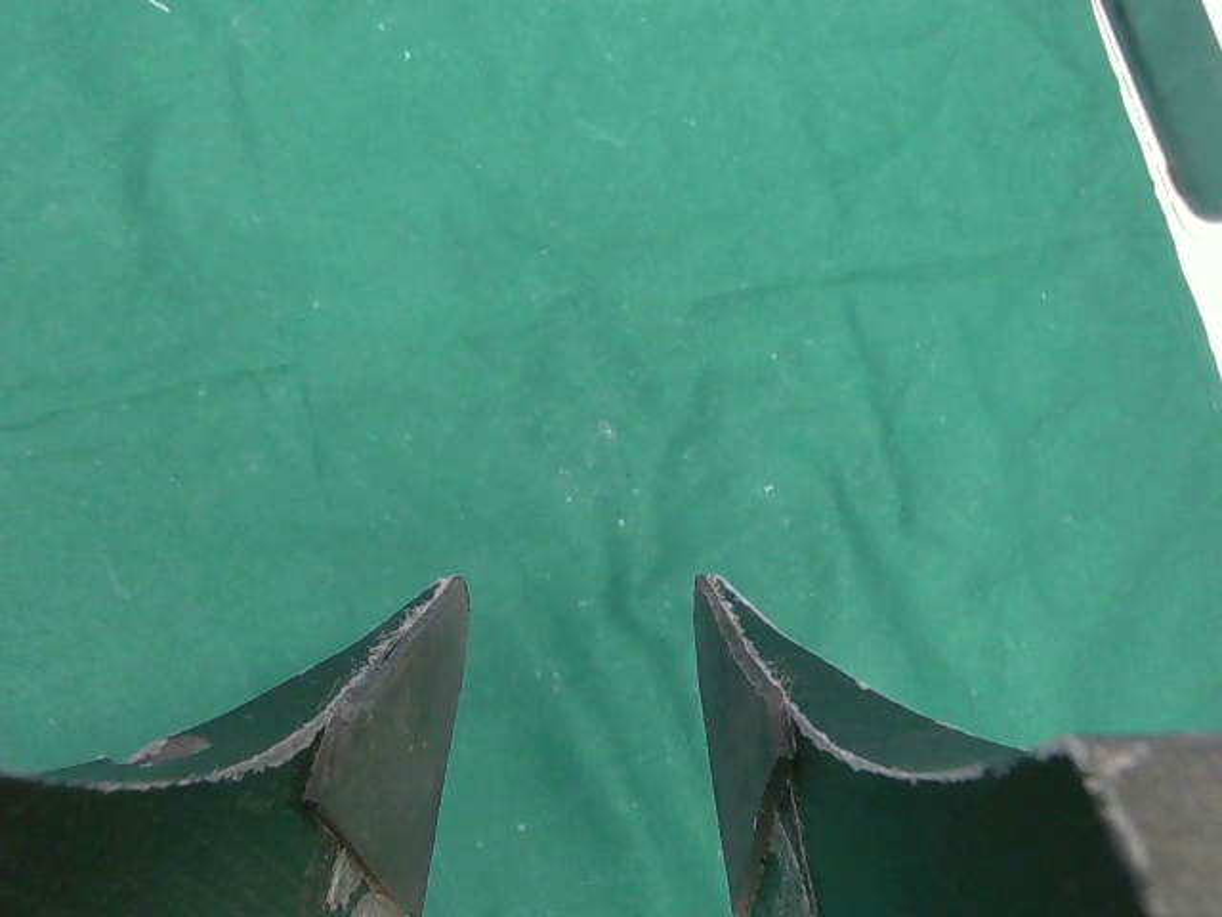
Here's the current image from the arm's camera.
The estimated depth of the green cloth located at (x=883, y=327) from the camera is 29.2 cm.
